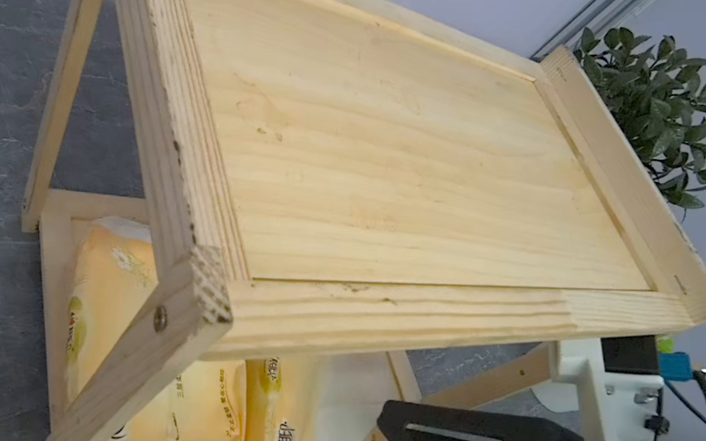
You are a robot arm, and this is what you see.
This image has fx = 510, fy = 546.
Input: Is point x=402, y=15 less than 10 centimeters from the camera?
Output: No
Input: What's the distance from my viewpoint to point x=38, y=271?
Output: 30.4 centimeters
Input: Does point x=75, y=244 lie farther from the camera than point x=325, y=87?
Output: Yes
